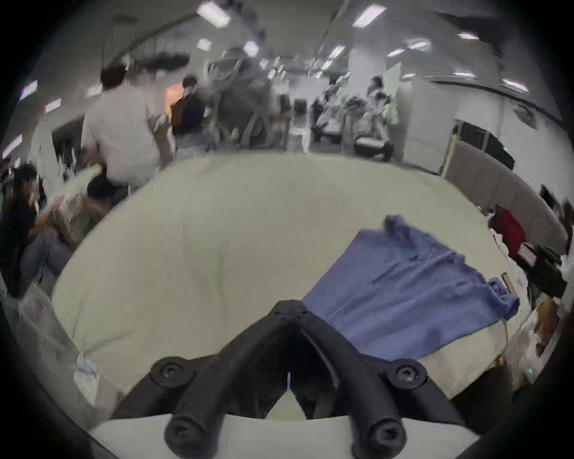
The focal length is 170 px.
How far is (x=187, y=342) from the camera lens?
203 millimetres

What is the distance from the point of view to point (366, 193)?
0.593 metres

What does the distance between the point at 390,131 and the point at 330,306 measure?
393.2 centimetres

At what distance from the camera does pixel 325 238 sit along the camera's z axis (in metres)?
0.402

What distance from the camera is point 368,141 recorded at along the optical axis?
2.419 meters

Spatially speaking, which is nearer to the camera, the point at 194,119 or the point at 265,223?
the point at 265,223

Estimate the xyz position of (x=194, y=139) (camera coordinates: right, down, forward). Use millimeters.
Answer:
(-790, -769, 1178)

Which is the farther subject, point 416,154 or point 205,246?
point 416,154

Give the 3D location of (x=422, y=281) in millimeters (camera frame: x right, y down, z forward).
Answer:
(305, 117, 295)

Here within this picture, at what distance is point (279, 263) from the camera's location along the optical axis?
34.1 centimetres

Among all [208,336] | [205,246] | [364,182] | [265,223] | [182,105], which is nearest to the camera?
[208,336]

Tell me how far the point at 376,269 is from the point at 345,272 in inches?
2.84

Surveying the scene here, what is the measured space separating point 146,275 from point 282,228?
1.145 ft

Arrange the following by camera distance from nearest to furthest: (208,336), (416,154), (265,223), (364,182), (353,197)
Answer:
(208,336), (265,223), (353,197), (364,182), (416,154)

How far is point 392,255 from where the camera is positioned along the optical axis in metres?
0.352

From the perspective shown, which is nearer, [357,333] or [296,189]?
[357,333]

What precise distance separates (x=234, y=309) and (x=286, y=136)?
4.519 ft

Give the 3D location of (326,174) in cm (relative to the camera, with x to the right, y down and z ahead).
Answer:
(17.1, -24.8, 71.3)

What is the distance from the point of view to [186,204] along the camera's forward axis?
1.674 feet

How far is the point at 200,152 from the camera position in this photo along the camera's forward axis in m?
1.261

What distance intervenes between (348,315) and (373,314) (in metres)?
0.047

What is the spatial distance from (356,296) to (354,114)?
151.04 inches

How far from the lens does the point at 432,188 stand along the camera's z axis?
28.19 inches
